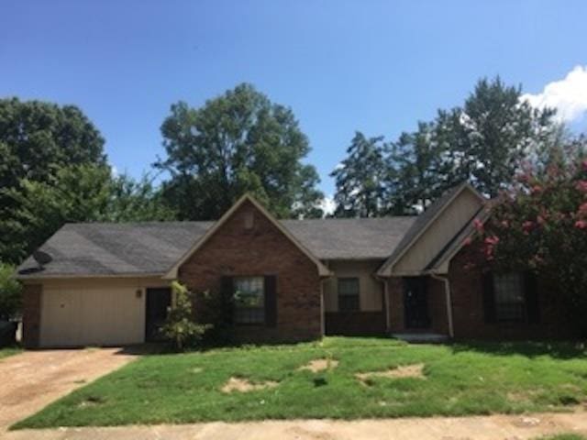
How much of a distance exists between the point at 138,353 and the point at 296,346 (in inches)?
187

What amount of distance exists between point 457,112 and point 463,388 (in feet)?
137

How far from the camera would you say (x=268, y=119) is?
49.3m

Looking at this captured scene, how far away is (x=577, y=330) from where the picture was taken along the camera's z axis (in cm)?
1753

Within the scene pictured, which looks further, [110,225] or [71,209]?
[71,209]

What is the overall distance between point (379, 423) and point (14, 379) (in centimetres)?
918

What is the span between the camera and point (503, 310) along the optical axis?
59.2ft

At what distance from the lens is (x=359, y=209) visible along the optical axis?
4959cm

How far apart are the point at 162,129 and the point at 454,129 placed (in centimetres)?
2477

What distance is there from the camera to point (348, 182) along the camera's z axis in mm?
50344

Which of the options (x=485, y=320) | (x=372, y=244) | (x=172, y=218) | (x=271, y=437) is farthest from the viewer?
(x=172, y=218)

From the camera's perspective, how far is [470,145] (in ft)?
153

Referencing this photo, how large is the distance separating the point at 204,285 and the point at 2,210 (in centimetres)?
2784

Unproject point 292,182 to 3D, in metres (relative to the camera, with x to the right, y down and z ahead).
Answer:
(-0.12, -3.14, 47.94)

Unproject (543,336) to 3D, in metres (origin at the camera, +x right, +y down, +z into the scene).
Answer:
(7.80, 3.65, 17.69)

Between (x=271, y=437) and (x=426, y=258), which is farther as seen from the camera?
(x=426, y=258)

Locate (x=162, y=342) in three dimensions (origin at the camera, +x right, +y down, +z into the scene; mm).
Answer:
(-4513, 4228, 19562)

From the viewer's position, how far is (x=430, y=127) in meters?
48.3

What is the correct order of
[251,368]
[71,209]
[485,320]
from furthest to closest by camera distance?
[71,209] > [485,320] > [251,368]

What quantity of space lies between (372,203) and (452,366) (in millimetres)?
37633

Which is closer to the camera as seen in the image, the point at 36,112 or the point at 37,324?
the point at 37,324

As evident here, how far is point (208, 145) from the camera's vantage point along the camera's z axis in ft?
158

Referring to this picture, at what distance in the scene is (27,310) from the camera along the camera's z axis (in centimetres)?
2000
